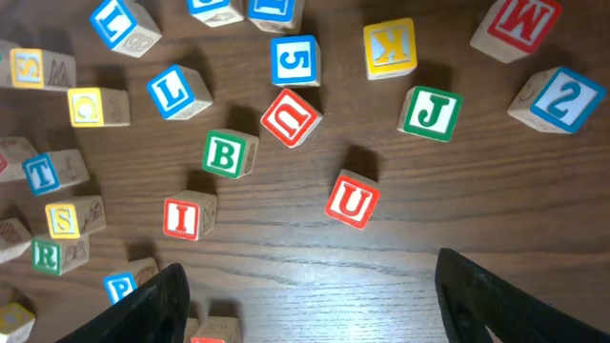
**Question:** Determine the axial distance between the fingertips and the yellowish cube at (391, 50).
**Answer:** Around 13.4 cm.

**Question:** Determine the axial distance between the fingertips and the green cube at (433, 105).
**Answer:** Around 12.0 cm.

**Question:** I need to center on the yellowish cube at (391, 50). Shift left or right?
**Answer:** Right.

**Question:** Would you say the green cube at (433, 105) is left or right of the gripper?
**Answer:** Right.

